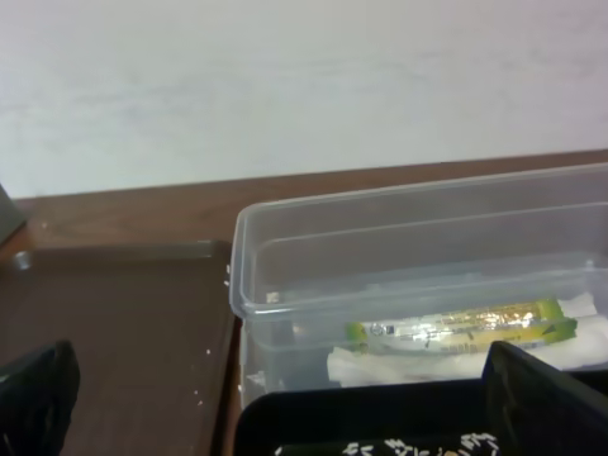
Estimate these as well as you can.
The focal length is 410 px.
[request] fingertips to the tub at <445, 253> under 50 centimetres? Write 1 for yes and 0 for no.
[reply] 1
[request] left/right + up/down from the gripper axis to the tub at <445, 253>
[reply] 14.8 centimetres right and 10.1 centimetres down
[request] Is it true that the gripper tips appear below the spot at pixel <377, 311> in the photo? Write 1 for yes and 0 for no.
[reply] 1
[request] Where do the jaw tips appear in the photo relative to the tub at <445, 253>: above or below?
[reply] below
